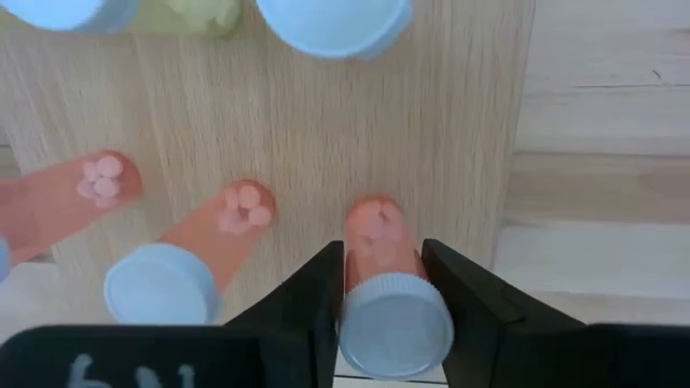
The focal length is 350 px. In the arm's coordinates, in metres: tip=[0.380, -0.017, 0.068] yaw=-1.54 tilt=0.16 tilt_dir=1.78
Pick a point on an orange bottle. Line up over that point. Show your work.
Orange bottle: pixel (394, 322)
Going straight down, the gripper lands at: (382, 255)
Offset right in the picture ≈ 0.005 m
Offset up in the picture ≈ 0.006 m (as if seen from straight overhead; perspective puts the point's pixel below the landing spot)
Picture right, in the arm's axes = (cos(yaw), sin(yaw)) = (cos(-1.54), sin(-1.54)) = (0.031, -1.000)
Picture up, in the arm's axes = (-sin(yaw), cos(yaw)) = (1.000, 0.031)
Move = offset right × picture right + offset up × picture up = 0.005 × (0.031, -1.000) + 0.006 × (1.000, 0.031) = (0.006, -0.005) m
New position = tip + move = (0.380, -0.017) + (0.006, -0.005) = (0.386, -0.022) m
Length of the move = √(0.006² + (-0.005)²) = 0.008 m
Lined up before moving (within 0.02 m)? 0.008 < 0.02, so yes
